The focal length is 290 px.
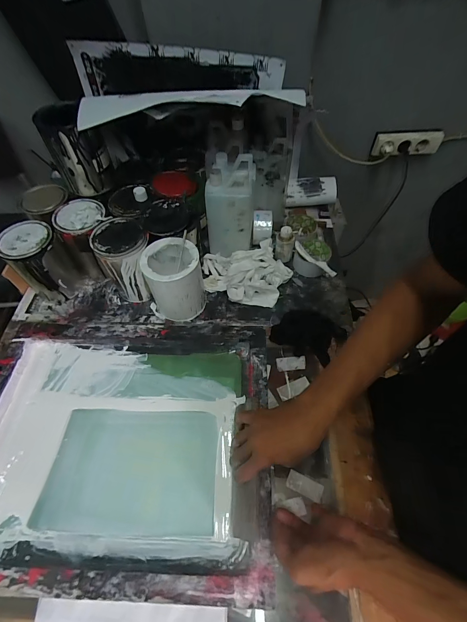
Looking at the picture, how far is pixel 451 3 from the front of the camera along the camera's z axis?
0.622 m

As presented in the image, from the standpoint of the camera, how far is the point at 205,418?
0.521 metres

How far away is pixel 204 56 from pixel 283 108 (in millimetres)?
190

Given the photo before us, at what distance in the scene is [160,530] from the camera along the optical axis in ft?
1.417

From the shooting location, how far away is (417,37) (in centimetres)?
69.5

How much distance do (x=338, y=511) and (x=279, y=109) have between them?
0.745 meters

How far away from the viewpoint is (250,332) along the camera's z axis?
0.575 metres

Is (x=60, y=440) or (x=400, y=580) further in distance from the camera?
(x=60, y=440)

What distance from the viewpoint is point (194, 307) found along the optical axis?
0.605 m

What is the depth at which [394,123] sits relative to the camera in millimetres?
959

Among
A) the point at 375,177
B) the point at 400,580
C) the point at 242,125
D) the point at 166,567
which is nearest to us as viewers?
the point at 400,580

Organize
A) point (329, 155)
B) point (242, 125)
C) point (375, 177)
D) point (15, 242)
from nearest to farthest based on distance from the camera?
point (15, 242) → point (242, 125) → point (329, 155) → point (375, 177)

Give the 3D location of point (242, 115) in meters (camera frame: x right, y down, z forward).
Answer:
(0.019, -0.407, 0.607)

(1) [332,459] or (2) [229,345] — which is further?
(2) [229,345]

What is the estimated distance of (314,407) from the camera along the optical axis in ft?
1.261

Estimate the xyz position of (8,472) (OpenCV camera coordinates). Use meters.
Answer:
(-0.368, 0.266, 0.478)

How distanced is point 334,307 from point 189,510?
472 millimetres

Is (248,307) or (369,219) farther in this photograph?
(369,219)

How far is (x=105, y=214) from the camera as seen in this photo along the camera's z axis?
617mm

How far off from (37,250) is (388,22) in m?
0.861

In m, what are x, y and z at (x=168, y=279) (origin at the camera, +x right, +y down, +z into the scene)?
(-0.117, -0.056, 0.521)

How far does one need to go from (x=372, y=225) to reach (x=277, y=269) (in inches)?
24.29

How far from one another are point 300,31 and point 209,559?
871mm
